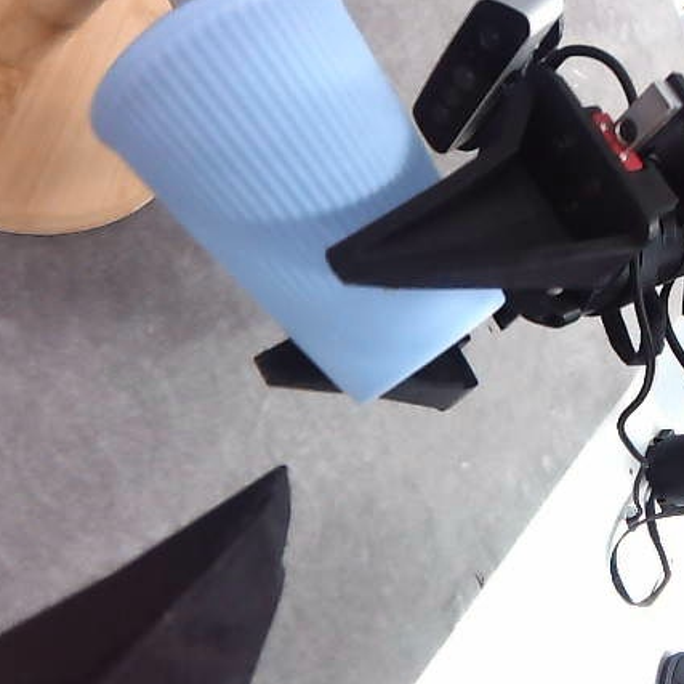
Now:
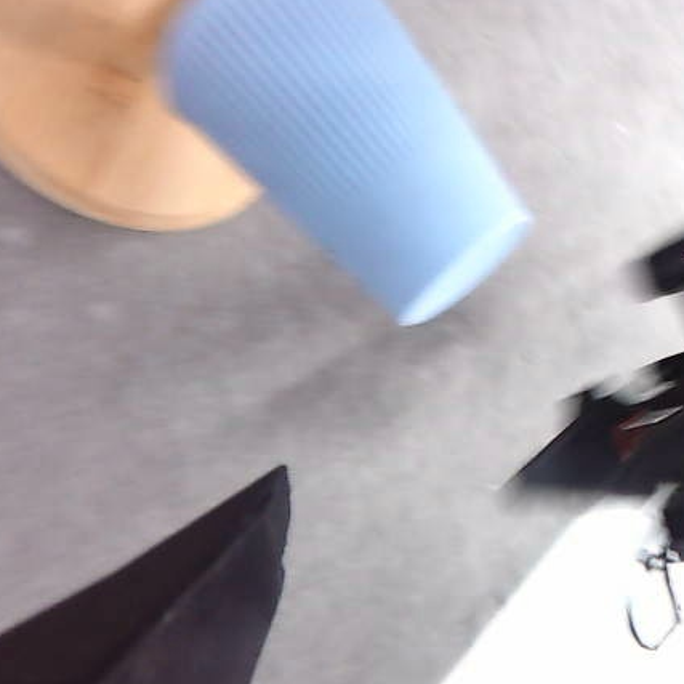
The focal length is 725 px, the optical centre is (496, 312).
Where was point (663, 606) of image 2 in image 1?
[652, 559]
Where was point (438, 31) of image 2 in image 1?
out of view
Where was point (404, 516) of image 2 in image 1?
[368, 508]
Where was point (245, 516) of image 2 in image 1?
on the gripper
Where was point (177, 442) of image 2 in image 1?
[105, 461]
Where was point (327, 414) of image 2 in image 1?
[274, 411]
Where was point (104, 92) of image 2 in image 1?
out of view
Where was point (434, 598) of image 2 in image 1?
[408, 587]
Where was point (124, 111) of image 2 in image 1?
[5, 104]
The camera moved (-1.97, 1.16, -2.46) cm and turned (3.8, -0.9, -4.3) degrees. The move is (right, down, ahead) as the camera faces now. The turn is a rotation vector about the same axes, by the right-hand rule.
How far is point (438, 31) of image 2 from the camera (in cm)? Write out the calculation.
Same point in image 1: out of view, so can't triangulate
Depth ≈ 50.4 cm
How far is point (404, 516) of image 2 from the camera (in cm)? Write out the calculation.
Same point in image 1: (368, 508)
Lens distortion: small
With the camera's turn undone = (368, 508) rotated by (-3.8, 0.9, 4.3) degrees = (361, 550)
Shift in x = 361 - 404 = -43 px
Pixels from centre = 361 - 496 = -135 px
Depth = (focal length · move right - pixels from centre · move ahead) / shift = (725 · (-1.97) - (-135) · (-2.46)) / (-43) = (-1428.25 - 332.1) / (-43) = -1760.35 / (-43) = 40.9 cm
